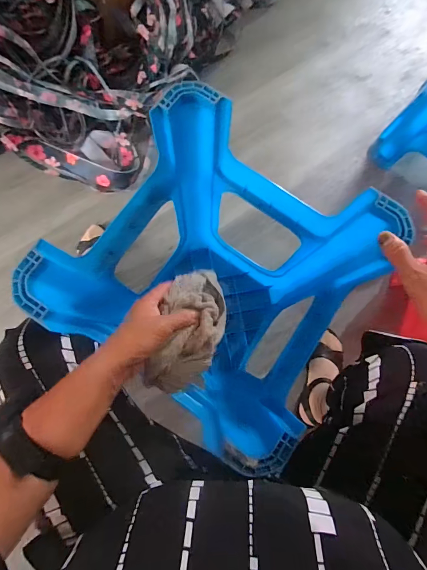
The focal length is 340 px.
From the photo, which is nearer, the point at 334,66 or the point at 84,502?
the point at 84,502

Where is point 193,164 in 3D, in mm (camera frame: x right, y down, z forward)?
(-37, -219, 609)

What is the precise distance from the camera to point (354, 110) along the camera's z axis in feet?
3.301

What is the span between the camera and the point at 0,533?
0.272 meters

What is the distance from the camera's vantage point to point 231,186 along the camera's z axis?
2.043ft

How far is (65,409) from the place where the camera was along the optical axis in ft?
1.043

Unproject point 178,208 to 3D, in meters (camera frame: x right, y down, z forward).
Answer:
(-0.070, -0.155, 0.683)

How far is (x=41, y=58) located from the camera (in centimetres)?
74.4

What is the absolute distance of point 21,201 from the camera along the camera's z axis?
3.116 ft

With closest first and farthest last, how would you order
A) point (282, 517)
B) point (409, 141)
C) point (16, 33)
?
point (282, 517)
point (16, 33)
point (409, 141)

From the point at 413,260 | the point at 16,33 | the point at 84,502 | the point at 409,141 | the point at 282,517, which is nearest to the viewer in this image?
the point at 282,517

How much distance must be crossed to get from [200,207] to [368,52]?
2.751 feet

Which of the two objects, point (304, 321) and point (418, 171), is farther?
point (418, 171)

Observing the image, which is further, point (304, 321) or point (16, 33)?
point (16, 33)

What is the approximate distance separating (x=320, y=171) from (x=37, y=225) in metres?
0.828

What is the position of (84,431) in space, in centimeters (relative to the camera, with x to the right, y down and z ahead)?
(-12.7, 14.4, 33.1)

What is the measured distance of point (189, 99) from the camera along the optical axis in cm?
48.2

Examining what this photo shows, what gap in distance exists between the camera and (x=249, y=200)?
2.062ft

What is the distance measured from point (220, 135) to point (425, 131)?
0.641m

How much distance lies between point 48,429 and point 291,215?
0.489 metres

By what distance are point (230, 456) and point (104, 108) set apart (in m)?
0.834

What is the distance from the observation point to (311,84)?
1.018 metres

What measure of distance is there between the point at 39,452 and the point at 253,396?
0.322 meters
